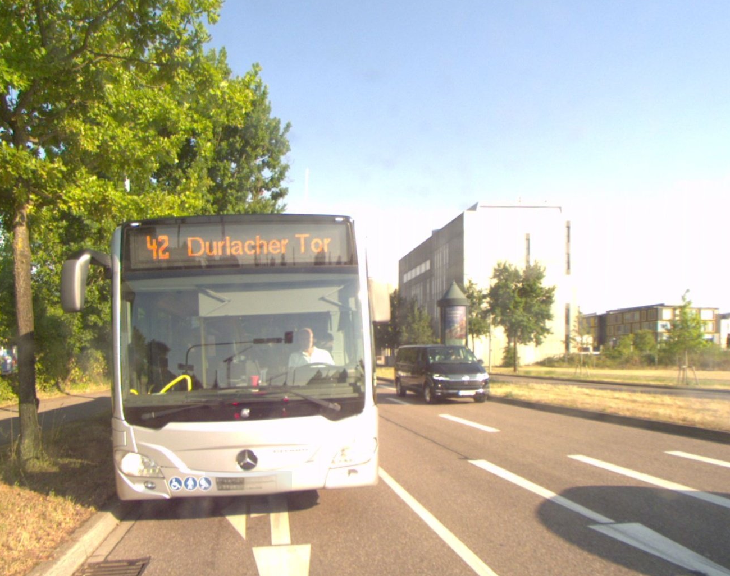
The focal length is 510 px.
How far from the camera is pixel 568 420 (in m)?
12.8

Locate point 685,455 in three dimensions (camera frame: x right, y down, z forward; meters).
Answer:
(4.95, 2.68, 8.41)

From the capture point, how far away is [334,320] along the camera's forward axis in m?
4.90

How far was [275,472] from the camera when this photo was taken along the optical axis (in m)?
4.28

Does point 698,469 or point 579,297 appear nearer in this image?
point 698,469

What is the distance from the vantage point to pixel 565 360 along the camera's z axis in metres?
76.7

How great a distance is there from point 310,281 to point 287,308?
1.25ft

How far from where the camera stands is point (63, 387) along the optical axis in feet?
61.4

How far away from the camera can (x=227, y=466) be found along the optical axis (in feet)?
13.8

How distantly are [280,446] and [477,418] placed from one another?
10071mm

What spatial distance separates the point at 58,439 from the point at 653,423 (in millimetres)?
11843

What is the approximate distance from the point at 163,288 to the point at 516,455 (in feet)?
21.0

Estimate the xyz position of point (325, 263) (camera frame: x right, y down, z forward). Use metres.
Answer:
(-0.41, -0.22, 4.92)

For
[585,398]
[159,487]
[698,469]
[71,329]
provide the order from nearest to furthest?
1. [71,329]
2. [159,487]
3. [698,469]
4. [585,398]

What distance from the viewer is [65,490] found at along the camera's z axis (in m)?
5.28

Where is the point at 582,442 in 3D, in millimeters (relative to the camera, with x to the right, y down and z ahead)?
(3955, 2895, 9725)

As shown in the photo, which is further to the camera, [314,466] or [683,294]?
[683,294]

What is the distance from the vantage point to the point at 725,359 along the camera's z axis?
211ft

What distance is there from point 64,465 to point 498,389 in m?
17.3

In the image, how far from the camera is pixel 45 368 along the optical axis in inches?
668

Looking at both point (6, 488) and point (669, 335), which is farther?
point (669, 335)

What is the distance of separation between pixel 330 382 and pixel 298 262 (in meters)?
1.47

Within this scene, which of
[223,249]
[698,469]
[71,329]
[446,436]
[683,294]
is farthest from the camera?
[683,294]
